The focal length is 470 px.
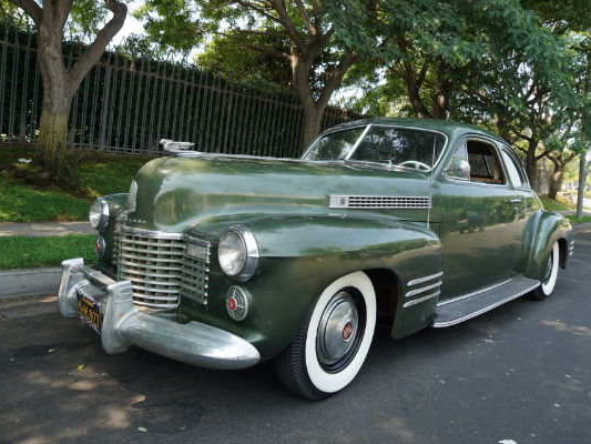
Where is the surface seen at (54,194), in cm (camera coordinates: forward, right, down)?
(738, -378, -43)

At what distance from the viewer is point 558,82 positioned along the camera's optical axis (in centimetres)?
878

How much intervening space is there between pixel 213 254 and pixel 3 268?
2785 millimetres

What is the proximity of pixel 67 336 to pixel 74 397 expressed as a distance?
956 millimetres

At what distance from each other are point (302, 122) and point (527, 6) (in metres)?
6.15

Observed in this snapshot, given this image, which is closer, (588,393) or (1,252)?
(588,393)

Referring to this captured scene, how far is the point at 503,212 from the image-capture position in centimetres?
447

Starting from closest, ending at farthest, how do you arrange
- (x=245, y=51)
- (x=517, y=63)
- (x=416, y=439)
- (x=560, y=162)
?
(x=416, y=439) < (x=517, y=63) < (x=245, y=51) < (x=560, y=162)

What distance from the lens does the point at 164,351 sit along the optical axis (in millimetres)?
2281

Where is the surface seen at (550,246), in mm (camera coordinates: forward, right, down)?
(5158, 2743, 268)

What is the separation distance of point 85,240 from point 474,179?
432 cm

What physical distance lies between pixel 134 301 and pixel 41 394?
26.7 inches

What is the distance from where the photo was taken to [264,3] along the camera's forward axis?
39.0 feet

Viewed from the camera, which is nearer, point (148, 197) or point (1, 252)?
point (148, 197)

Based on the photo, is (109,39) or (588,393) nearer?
(588,393)

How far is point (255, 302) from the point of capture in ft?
7.61

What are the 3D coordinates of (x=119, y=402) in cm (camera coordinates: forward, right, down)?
(252, -95, 97)

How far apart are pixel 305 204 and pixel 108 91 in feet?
27.8

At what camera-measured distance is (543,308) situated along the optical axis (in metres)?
5.09

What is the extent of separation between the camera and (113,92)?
32.6ft

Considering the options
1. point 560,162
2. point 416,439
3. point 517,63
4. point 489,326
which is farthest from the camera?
point 560,162

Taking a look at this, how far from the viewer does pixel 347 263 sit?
8.57ft

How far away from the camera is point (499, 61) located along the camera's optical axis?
10.1 m
